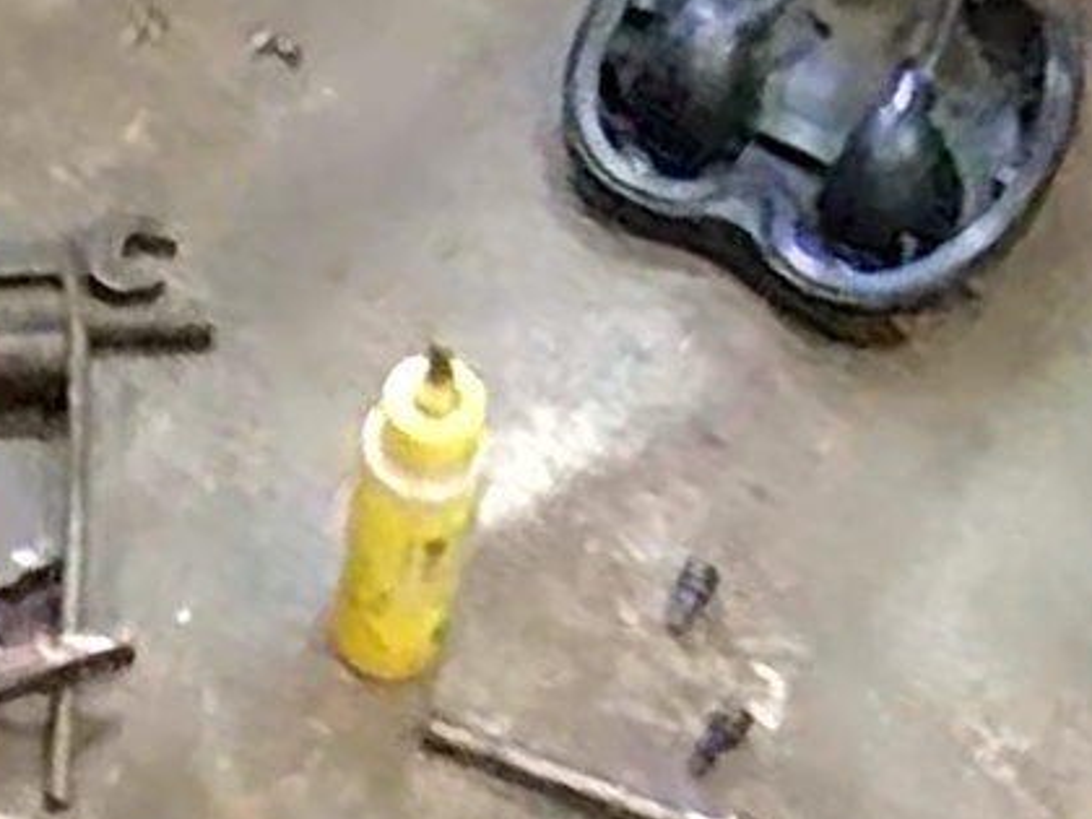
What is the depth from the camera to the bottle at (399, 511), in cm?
48.7
